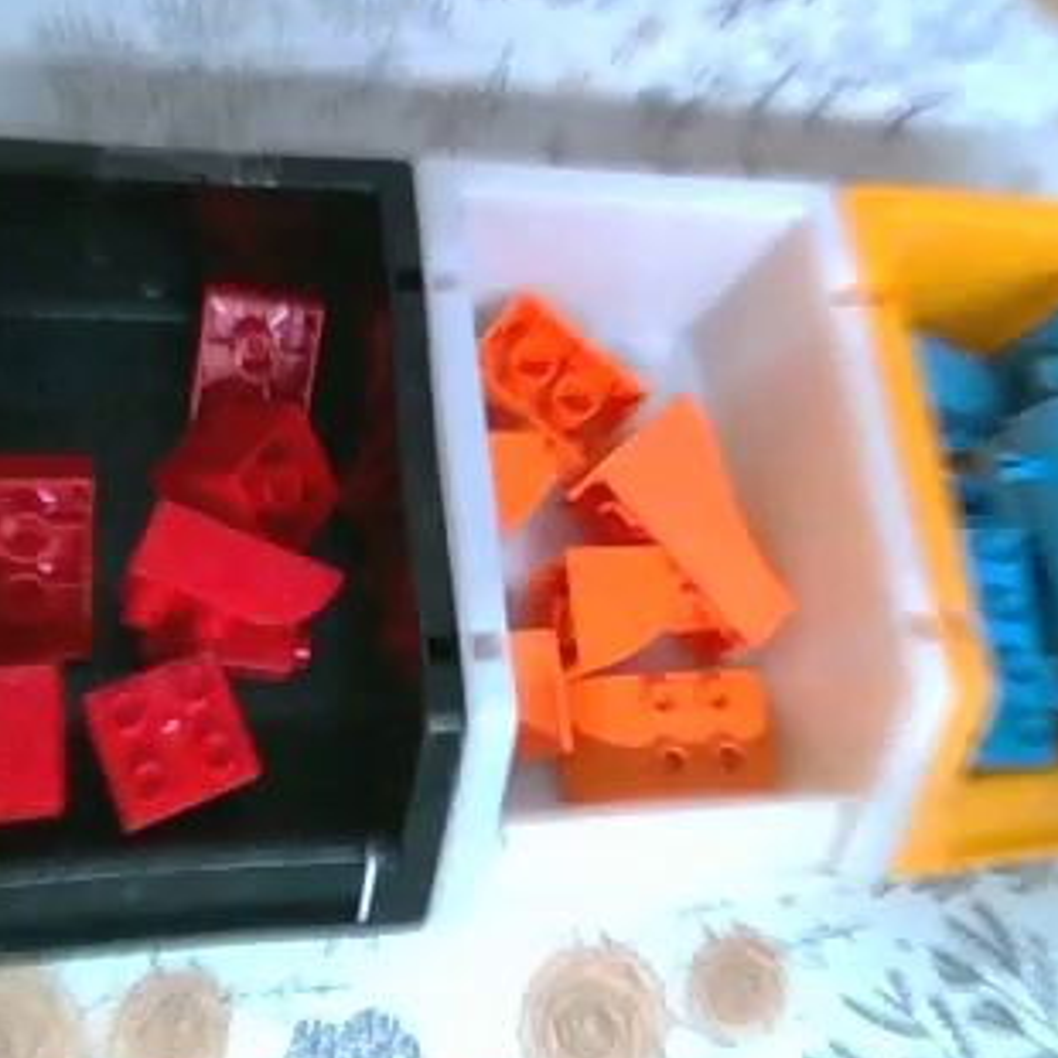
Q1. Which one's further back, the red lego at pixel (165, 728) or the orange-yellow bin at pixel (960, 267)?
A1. Between the red lego at pixel (165, 728) and the orange-yellow bin at pixel (960, 267), the more distant from the lens is the orange-yellow bin.

